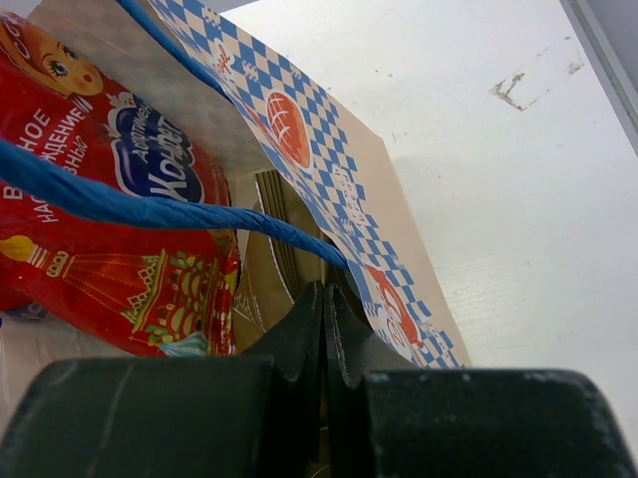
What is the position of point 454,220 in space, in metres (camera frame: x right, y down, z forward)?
(0.131, -0.025, 0.403)

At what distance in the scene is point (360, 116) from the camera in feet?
1.517

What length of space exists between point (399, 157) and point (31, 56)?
336 millimetres

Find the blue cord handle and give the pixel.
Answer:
[121,204]

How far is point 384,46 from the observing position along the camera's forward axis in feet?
1.591

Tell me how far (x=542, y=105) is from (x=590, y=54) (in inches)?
3.44

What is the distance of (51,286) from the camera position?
6.53 inches

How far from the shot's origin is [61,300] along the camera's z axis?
6.57 inches

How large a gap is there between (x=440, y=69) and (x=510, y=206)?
0.616 feet

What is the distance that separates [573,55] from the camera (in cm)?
42.8

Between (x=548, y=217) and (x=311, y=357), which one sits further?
(x=548, y=217)

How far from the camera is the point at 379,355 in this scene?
0.081m

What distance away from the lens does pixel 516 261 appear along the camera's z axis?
0.378 meters

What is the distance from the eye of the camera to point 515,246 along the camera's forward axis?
382 mm

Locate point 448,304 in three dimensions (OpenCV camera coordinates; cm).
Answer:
(11.7, 5.7, 37.9)

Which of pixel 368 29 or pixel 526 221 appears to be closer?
pixel 526 221

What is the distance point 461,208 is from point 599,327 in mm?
164

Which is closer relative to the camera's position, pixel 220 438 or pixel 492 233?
pixel 220 438
